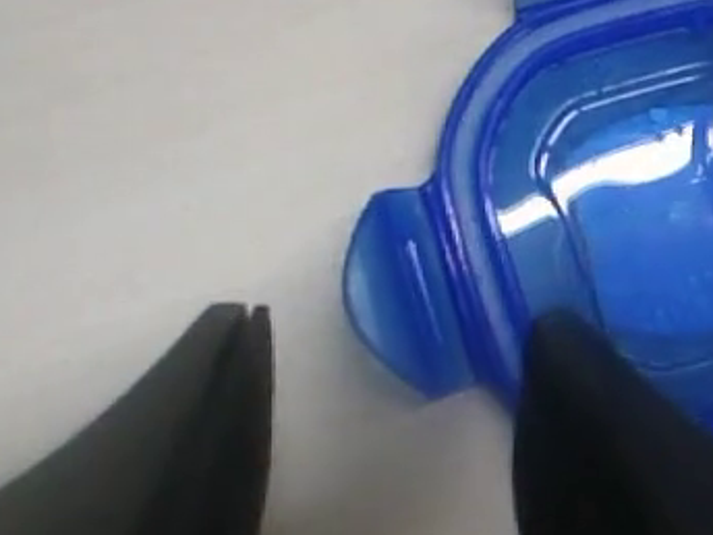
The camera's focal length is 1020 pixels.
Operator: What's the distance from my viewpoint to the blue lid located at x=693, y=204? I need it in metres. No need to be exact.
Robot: 0.17
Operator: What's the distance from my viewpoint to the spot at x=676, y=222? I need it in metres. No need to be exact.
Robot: 0.17
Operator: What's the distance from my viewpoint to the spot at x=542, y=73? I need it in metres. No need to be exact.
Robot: 0.18
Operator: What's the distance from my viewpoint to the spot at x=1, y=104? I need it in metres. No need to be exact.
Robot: 0.18
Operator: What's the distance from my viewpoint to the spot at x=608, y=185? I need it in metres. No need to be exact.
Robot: 0.17
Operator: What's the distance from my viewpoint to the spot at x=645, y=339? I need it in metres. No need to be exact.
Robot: 0.17
